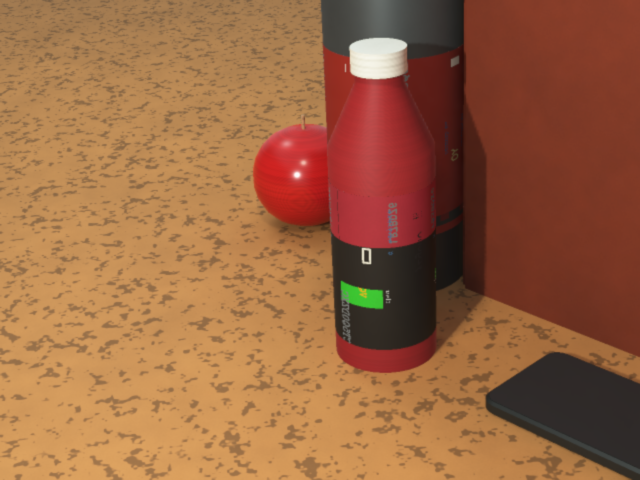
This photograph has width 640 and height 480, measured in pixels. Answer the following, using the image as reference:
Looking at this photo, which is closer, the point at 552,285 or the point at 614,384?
the point at 614,384

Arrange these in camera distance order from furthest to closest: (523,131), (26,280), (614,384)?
(26,280) > (523,131) > (614,384)

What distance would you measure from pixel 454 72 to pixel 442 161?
55 mm

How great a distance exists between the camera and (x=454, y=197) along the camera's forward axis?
753 mm

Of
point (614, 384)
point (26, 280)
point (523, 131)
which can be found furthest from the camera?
point (26, 280)

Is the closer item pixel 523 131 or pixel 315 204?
pixel 523 131

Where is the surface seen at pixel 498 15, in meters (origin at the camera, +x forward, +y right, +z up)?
(0.678, 0.100, 0.126)

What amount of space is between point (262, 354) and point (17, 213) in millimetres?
295

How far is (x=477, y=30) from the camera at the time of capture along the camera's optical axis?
27.28 inches

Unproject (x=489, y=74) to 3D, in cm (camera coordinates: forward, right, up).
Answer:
(69.7, 9.8, 9.5)

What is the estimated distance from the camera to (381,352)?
0.678 m

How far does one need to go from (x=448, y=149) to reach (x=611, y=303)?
135 mm

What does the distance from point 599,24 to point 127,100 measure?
607 mm

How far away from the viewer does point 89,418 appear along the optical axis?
65.6cm

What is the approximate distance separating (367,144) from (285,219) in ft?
0.742

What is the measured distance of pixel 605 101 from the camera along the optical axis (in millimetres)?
645

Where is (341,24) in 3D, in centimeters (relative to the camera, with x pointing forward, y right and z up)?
(70.3, 1.3, 12.5)

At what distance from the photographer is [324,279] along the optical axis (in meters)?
0.791

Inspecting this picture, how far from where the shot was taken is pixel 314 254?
32.50 inches

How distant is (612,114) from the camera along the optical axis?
0.645 m

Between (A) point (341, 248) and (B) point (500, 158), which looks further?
(B) point (500, 158)

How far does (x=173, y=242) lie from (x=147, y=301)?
3.43 inches

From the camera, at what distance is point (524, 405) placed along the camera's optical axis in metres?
0.633
